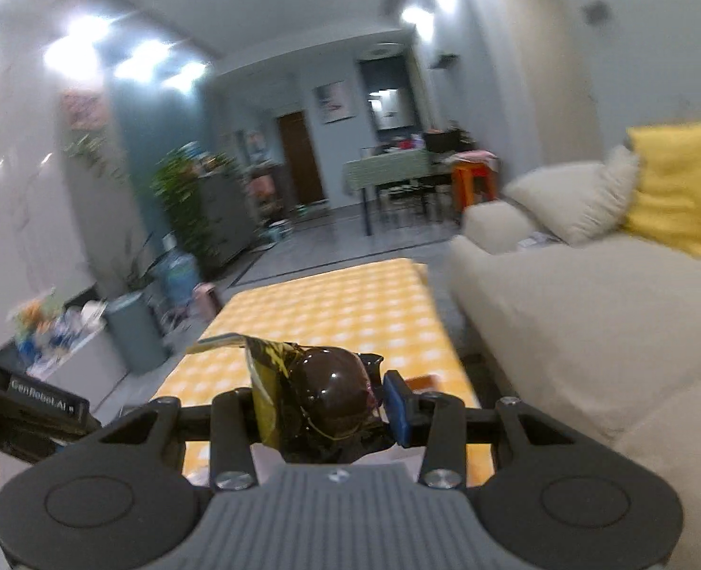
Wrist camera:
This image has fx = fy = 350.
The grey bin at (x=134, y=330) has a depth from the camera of 1.54 meters.
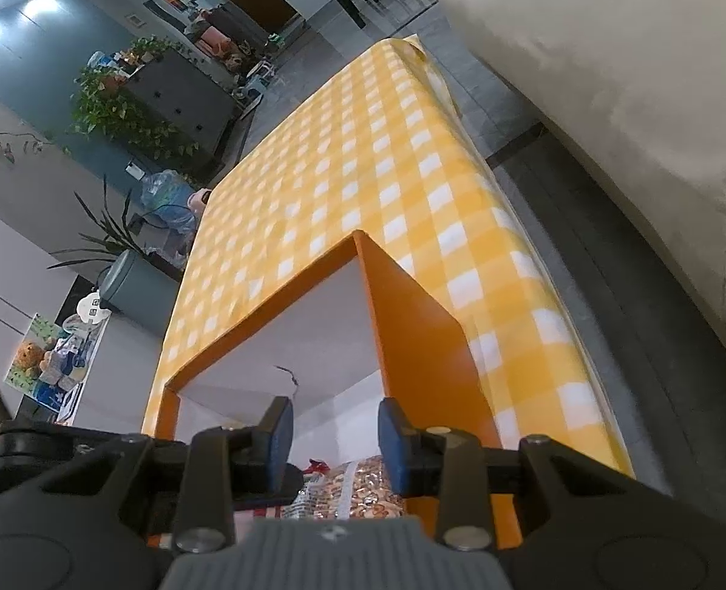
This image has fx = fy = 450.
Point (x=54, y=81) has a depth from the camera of 2.33 meters.
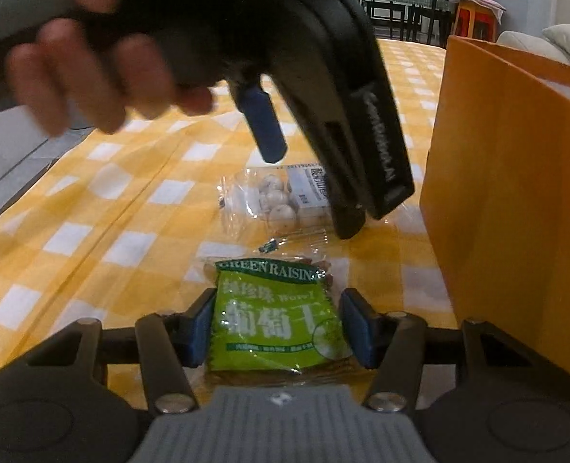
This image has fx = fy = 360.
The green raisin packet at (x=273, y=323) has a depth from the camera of 0.11 meters.
